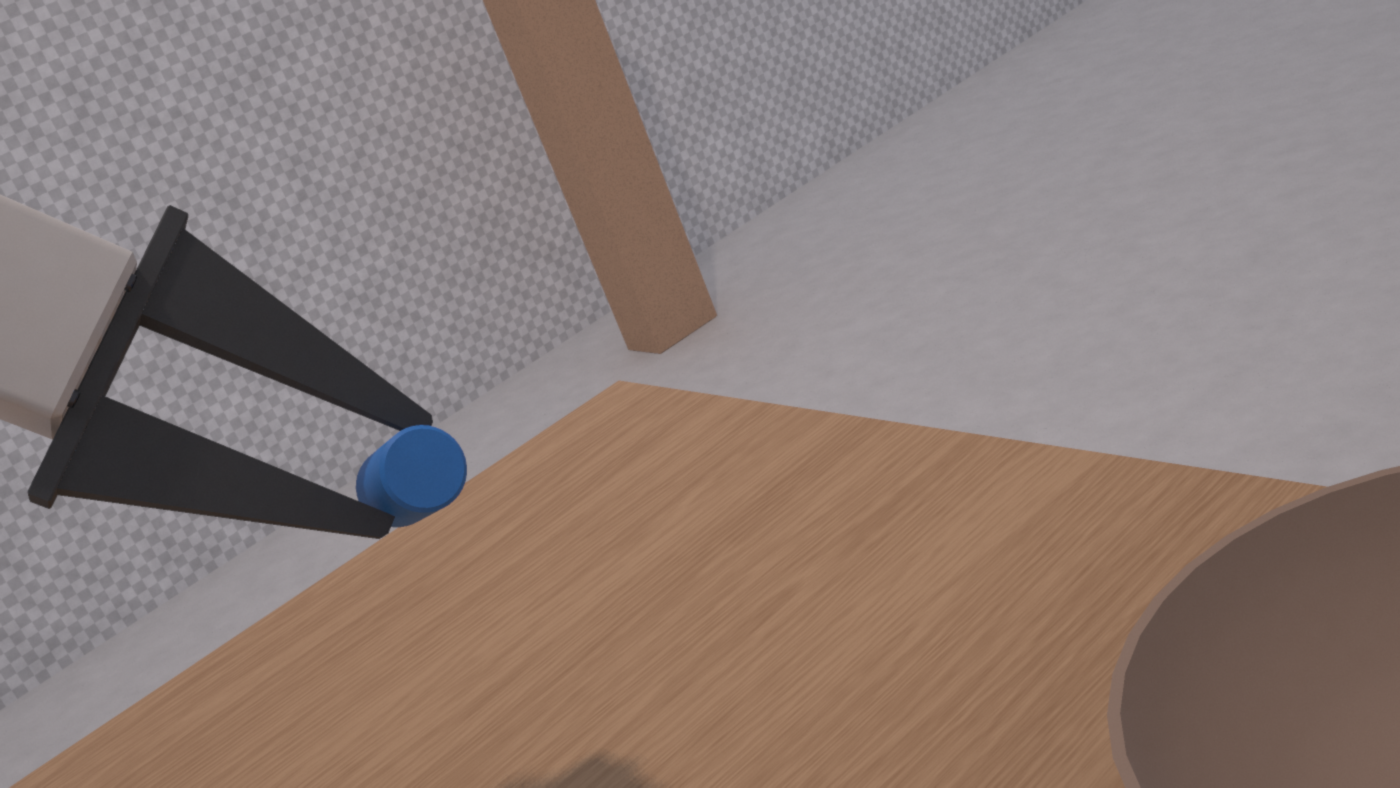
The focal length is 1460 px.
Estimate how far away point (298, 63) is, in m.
3.32
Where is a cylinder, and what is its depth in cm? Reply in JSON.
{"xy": [413, 474], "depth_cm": 39.9}
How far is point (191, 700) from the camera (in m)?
0.62
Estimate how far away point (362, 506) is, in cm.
40.9
